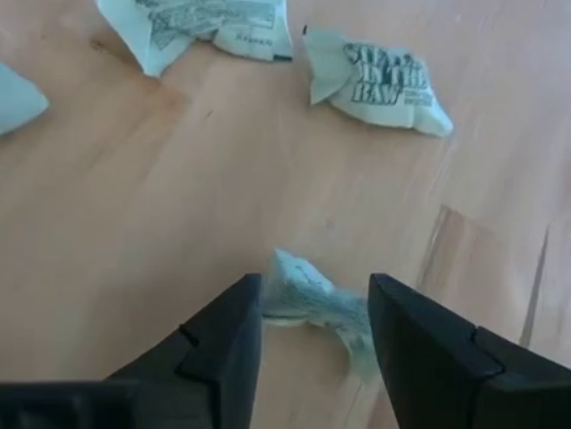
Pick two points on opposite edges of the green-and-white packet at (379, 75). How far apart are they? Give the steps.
Actual size ≈ 2.3 cm
Endpoints: (368, 121), (386, 48)
Size in the image = √((386 - 368)² + (121 - 48)²) = 75 px
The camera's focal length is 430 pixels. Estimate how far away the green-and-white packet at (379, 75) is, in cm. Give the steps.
Distance from the camera = focal length · actual size / size in the image = 430 · 2.3 / 75 = 13.2 cm
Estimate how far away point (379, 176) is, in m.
0.139
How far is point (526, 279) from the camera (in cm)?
14.8
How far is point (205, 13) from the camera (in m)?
0.126
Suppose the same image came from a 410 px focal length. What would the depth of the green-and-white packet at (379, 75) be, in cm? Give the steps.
Distance from the camera = focal length · actual size / size in the image = 410 · 2.3 / 75 = 12.6 cm
